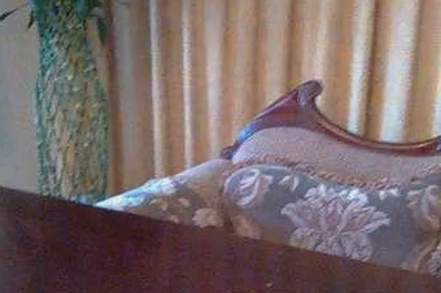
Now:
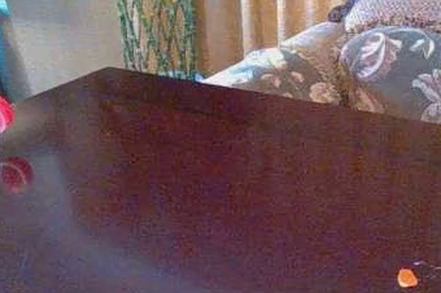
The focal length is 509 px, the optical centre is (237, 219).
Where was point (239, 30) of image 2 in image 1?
[151, 162]
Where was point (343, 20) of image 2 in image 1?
[231, 157]
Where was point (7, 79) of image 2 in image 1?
out of view
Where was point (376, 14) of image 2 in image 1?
[255, 155]
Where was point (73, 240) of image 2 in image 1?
out of view
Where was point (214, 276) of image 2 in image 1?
out of view
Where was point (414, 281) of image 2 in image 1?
out of view
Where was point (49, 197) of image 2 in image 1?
out of view
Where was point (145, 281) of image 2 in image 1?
out of view
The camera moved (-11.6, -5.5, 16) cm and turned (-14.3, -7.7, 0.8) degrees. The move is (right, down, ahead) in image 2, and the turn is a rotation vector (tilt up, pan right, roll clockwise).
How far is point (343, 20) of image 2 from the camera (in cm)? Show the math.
Same point in image 1: (231, 157)
Lens distortion: small
Corrected for the turn = (231, 157) rotated by (14.3, 7.7, -0.8) degrees = (300, 19)
Shift in x = 300 - 343 = -43 px
Pixels from centre = 300 - 237 = 63 px
Depth = (focal length · move right - pixels from centre · move ahead) / shift = (509 · (-11.6) - 63 · 16) / (-43) = (-5904.4 - 1008) / (-43) = -6912.4 / (-43) = 160.8 cm
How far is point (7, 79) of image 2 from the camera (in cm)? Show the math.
Same point in image 1: out of view, so can't triangulate
Depth by eye ≈ 245.3 cm
